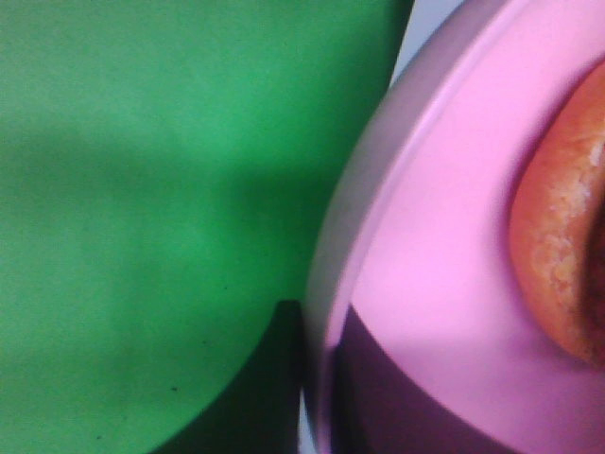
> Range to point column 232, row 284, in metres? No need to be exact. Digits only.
0.19
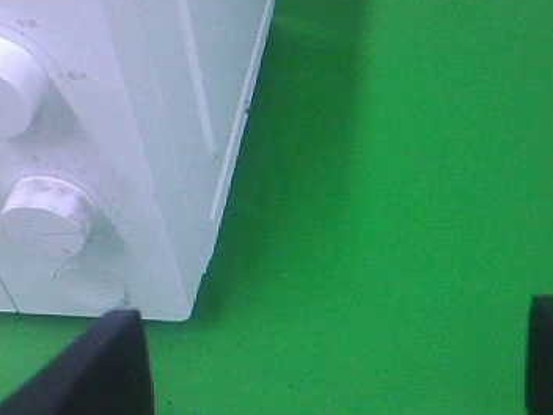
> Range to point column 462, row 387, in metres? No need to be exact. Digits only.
0.40
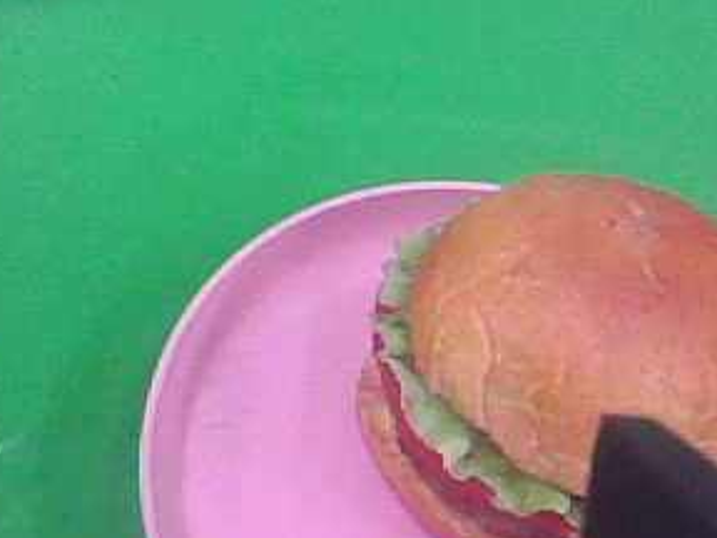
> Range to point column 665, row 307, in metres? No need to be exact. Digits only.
0.33
